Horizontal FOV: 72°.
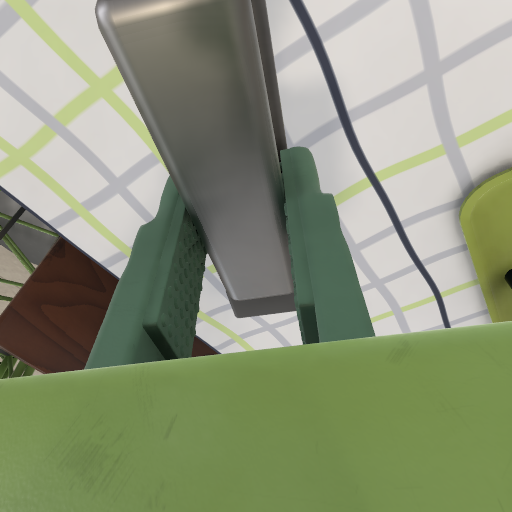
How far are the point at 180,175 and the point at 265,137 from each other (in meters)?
0.024

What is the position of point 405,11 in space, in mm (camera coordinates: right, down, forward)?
(109, -179, 257)

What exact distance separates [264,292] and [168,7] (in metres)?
0.097

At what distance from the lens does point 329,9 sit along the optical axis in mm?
256

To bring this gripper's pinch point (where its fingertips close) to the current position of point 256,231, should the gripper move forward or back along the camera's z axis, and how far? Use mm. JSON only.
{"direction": "back", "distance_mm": 32}

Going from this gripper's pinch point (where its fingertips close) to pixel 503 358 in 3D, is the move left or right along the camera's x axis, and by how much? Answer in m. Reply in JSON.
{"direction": "right", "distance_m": 0.035}

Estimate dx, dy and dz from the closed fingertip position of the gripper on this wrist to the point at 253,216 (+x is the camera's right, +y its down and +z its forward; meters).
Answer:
(0.004, 0.024, -0.037)

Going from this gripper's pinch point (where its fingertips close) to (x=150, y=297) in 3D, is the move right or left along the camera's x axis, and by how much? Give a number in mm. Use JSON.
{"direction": "left", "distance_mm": 20}

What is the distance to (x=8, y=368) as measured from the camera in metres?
0.829

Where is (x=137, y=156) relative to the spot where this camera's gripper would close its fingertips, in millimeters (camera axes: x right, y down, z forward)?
(-108, -58, 191)

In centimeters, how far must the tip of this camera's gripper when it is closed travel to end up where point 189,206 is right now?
4.8

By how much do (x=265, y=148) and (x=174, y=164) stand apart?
0.024m

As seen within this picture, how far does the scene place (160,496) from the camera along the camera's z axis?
0.039m

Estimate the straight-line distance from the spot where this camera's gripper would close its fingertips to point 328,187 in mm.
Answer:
231

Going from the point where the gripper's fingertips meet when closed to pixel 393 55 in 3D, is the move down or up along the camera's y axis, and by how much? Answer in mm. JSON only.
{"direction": "up", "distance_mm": 122}

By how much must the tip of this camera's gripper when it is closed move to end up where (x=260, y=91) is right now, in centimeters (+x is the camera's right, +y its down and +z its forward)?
(0.6, 0.0, -6.4)

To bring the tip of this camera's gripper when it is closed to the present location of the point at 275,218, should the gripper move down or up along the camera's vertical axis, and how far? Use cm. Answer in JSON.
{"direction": "down", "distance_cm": 2.5}

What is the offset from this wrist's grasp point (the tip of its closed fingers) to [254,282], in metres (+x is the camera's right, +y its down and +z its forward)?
(0.004, 0.046, -0.010)

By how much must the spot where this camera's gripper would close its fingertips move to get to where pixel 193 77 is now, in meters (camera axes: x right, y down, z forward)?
(-0.008, -0.001, -0.069)

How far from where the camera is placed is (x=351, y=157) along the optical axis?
13.17 inches
